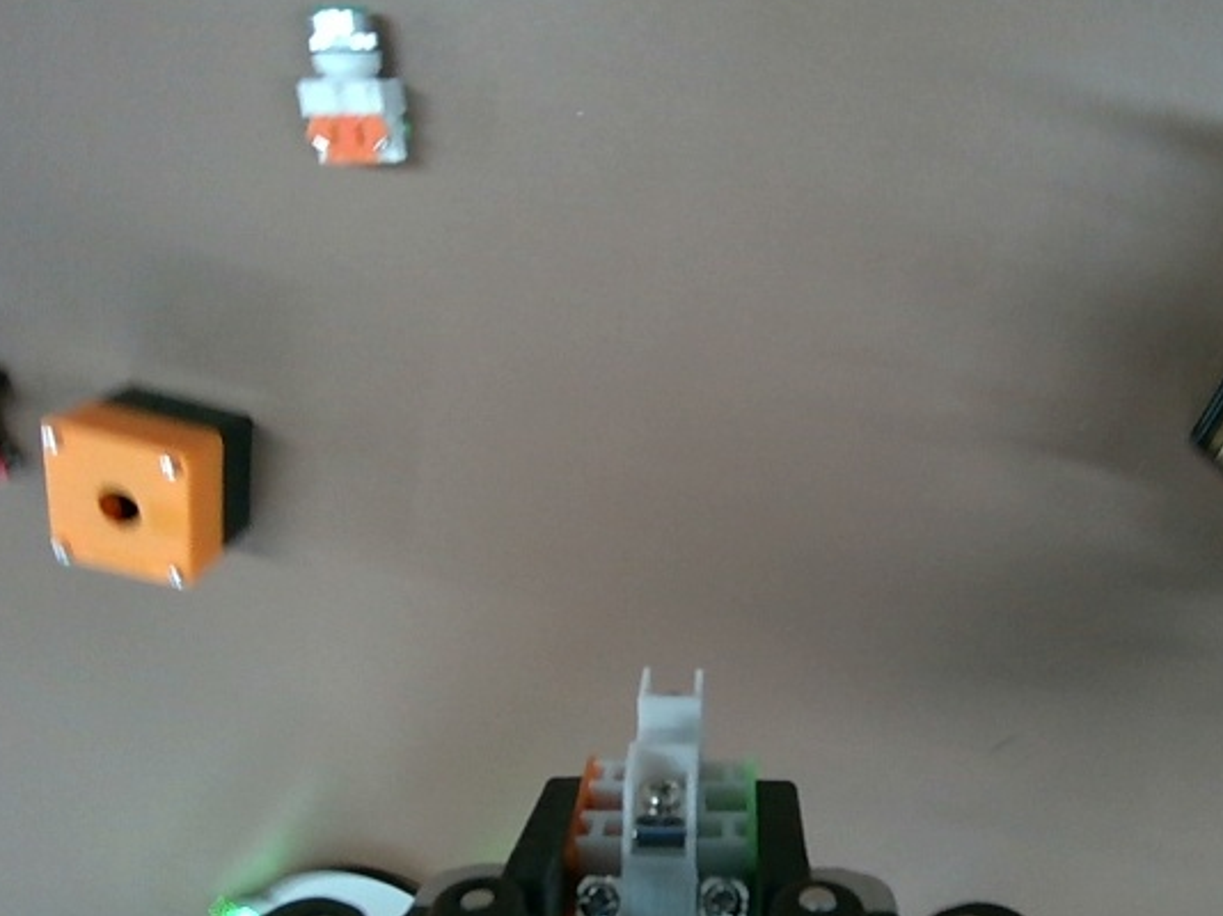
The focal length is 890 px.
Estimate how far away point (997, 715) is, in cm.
56.1
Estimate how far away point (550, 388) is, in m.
0.47
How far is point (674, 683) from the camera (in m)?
0.56
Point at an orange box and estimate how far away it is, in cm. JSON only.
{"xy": [136, 491], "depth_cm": 44.2}
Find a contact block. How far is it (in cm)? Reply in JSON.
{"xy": [665, 848], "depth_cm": 13.0}
